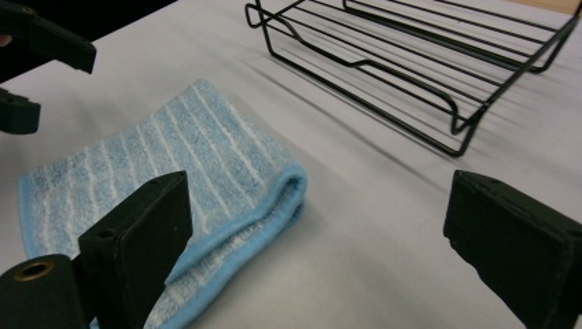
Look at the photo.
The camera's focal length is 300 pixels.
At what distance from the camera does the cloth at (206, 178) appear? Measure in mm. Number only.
188

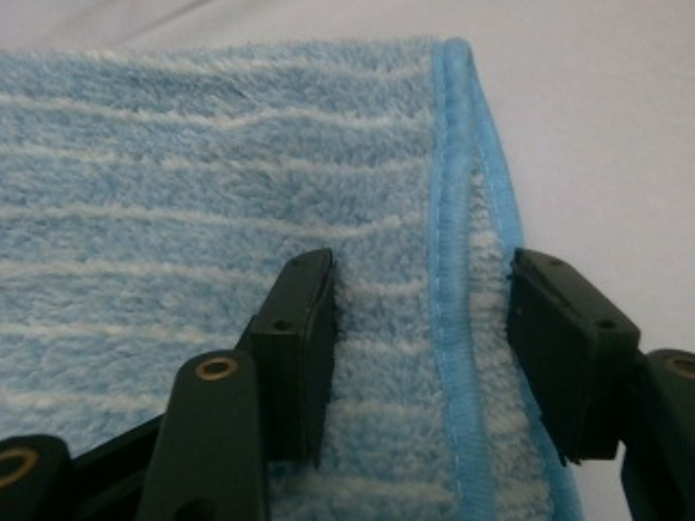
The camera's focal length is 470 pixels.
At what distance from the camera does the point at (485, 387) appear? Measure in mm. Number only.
93

